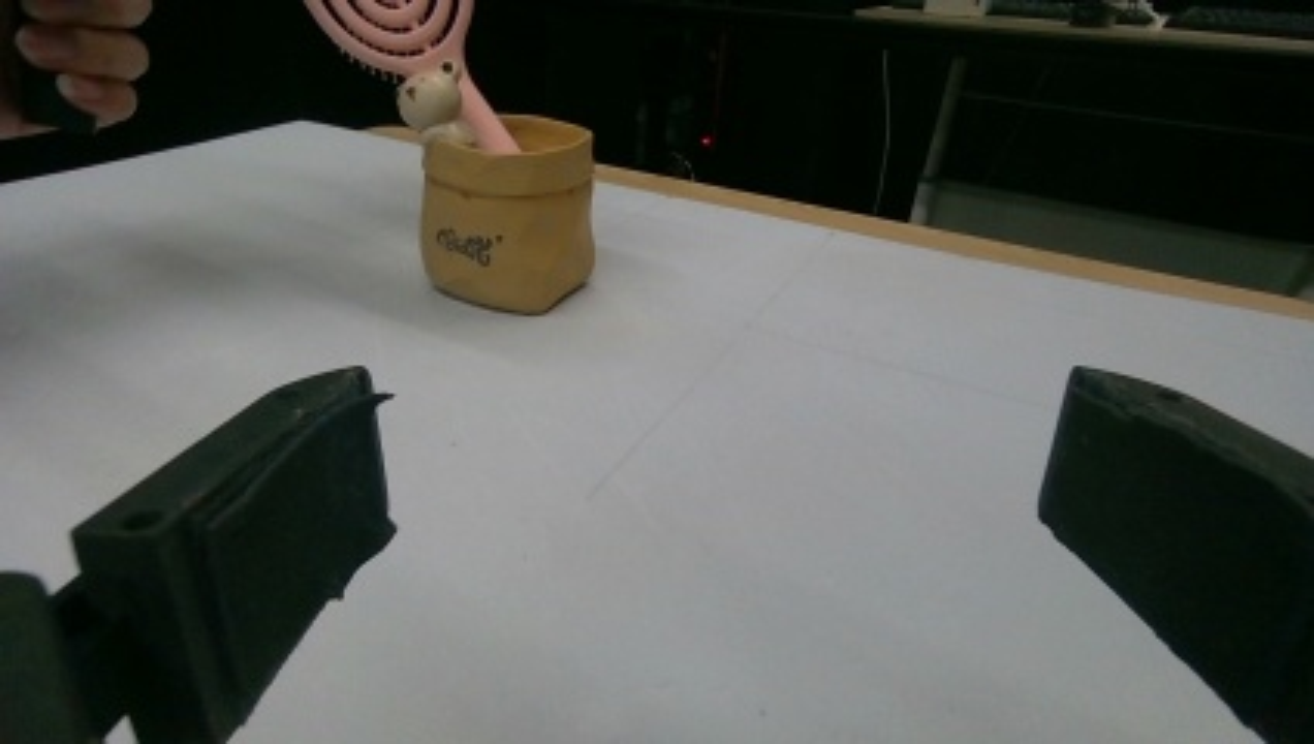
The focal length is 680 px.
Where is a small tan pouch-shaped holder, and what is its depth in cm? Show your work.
Pixel: (509, 203)
Edge pixels: (423, 213), (590, 213)
Span in the image = 590 − 423 = 167 px
Actual span ≈ 7.7 cm
Depth = focal length × actual span / span in the image = 680 × 7.7 / 167 = 31.4 cm
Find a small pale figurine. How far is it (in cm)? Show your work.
Pixel: (432, 88)
Edge pixels: (402, 113), (460, 102)
Span in the image = √((460 − 402)² + (113 − 102)²) = 59 px
Actual span ≈ 2.5 cm
Depth = focal length × actual span / span in the image = 680 × 2.5 / 59 = 28.8 cm
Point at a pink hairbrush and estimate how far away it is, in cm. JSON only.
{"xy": [404, 35], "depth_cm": 28.8}
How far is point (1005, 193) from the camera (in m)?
1.543
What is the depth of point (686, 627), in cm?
17.7
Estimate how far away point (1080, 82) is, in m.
1.379
